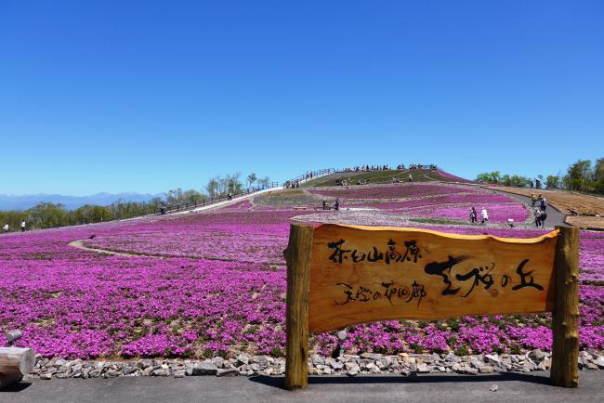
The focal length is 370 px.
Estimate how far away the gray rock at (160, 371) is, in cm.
688.7
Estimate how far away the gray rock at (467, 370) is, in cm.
694.1
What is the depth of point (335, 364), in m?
7.289
